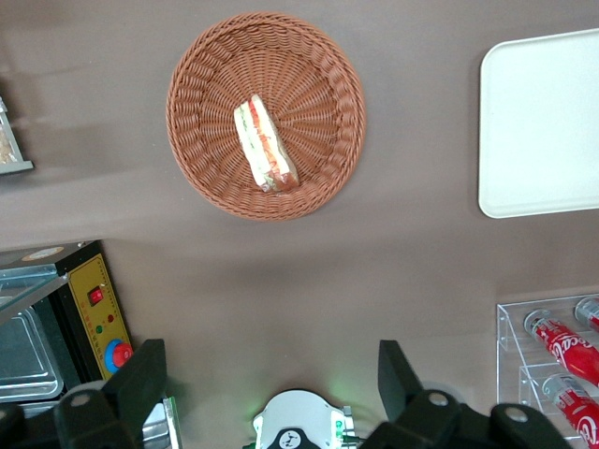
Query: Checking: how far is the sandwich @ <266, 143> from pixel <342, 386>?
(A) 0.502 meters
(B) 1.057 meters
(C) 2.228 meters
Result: A
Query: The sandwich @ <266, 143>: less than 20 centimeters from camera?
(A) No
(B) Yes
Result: A
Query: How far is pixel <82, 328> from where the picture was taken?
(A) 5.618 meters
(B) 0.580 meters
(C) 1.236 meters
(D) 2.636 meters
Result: B
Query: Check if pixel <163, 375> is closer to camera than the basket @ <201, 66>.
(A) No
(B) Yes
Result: B
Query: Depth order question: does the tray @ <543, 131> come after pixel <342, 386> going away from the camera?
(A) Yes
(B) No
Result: B
